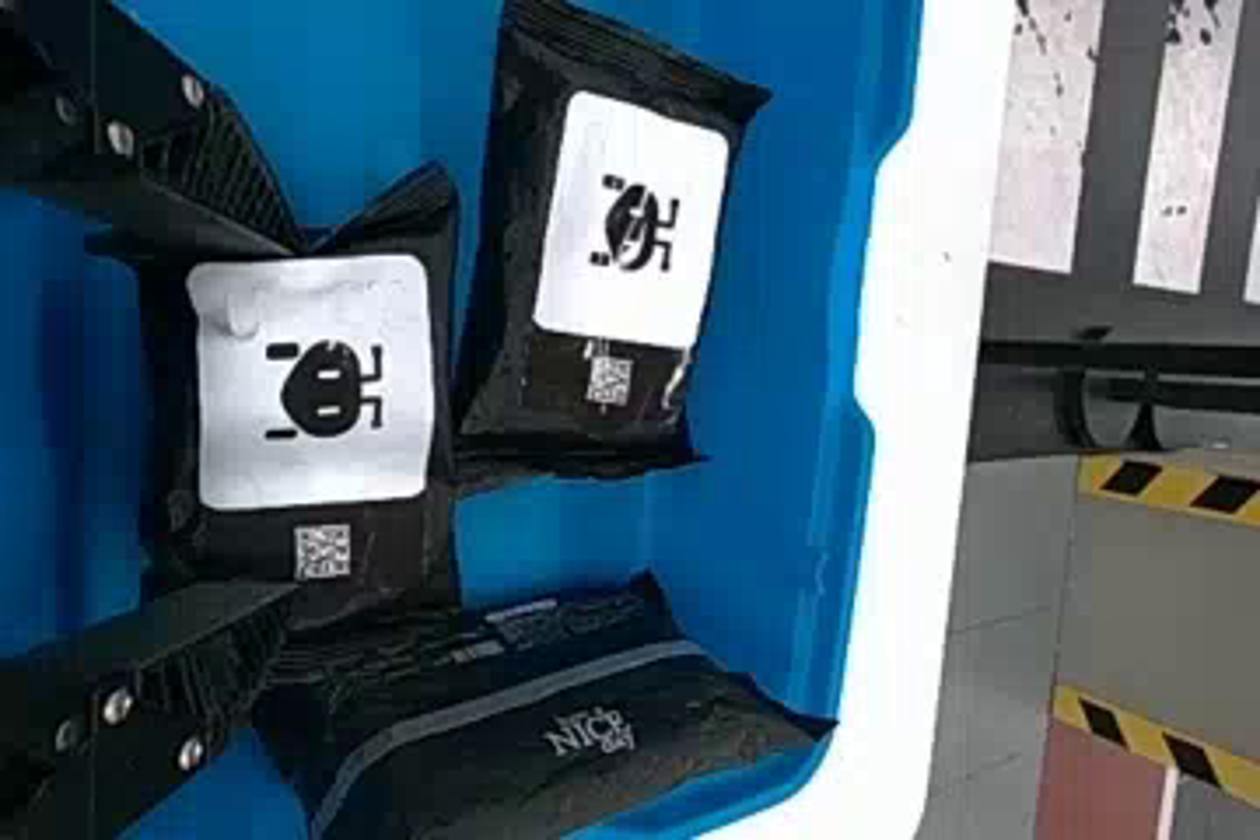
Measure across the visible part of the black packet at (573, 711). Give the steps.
True size ≈ 12.8 cm
Endpoints: (273, 757), (750, 684)
Size in the image = √((750 − 273)² + (757 − 684)²) = 483 px
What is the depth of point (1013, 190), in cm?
167.3
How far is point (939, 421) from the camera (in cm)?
37.4
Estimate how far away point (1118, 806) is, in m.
2.335
